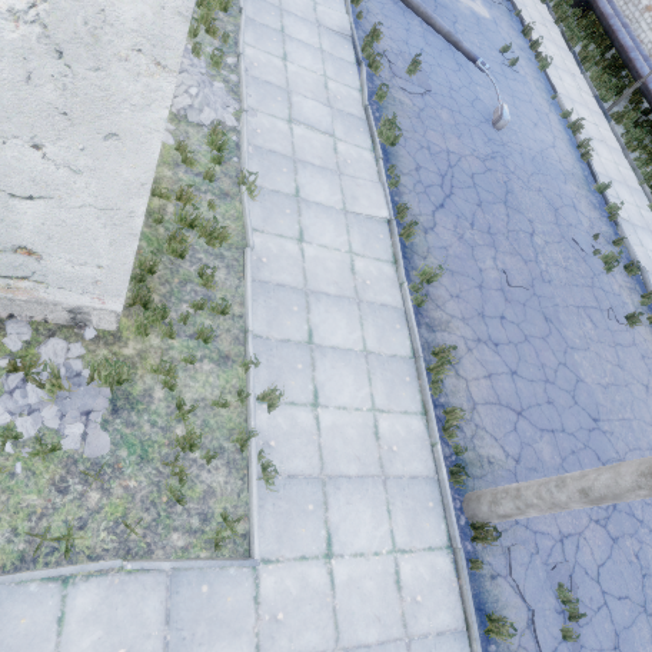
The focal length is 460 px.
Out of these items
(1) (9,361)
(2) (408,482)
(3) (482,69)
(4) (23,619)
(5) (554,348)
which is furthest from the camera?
(3) (482,69)

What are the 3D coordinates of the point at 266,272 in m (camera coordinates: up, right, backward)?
(0.85, -0.97, -7.34)

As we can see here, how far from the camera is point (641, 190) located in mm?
17151

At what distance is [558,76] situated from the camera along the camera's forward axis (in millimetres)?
18652

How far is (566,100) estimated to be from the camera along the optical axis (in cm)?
1783

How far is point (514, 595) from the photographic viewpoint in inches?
267

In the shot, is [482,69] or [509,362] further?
[482,69]

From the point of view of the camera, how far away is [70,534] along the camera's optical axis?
4.33 m

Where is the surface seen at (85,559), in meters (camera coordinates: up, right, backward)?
(-2.41, -2.48, -4.47)

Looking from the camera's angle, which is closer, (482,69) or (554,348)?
(554,348)

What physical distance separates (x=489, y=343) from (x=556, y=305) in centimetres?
294

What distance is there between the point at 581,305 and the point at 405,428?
6872mm

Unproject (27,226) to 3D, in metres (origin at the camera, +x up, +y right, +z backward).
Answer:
(0.88, -2.65, -3.94)

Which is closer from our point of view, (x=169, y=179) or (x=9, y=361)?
(x=9, y=361)

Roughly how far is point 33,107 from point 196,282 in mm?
3725

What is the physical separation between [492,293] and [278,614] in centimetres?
751

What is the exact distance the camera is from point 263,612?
199 inches

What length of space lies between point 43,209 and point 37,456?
2.65 metres

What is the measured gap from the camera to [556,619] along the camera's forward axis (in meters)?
6.94

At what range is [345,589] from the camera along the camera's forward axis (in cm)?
562

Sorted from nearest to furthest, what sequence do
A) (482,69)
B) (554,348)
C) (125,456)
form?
(125,456)
(554,348)
(482,69)

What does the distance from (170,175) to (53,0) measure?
4.98m

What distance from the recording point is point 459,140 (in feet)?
40.9
